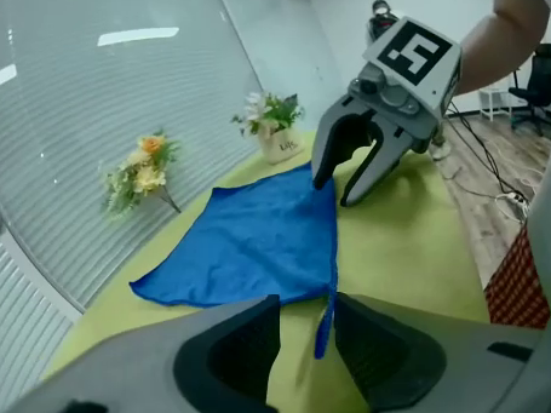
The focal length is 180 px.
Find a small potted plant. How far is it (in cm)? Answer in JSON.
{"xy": [269, 118], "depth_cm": 40.6}
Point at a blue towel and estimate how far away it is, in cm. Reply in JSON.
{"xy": [262, 237], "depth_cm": 20.0}
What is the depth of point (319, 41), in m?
1.74
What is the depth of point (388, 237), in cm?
14.7
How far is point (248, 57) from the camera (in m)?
0.77
